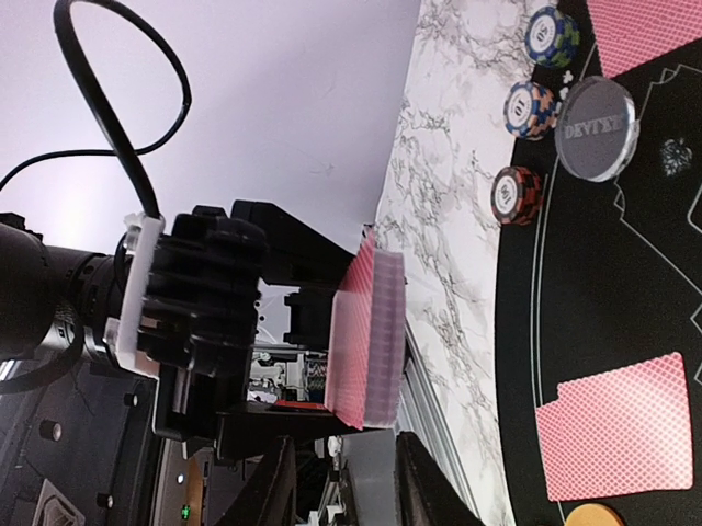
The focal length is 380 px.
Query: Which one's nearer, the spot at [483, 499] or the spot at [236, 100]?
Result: spot at [483, 499]
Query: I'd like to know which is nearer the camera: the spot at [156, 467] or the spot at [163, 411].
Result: spot at [163, 411]
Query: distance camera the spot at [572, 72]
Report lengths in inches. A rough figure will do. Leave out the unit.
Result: 7
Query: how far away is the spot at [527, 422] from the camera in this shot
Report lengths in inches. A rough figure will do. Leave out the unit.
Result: 9
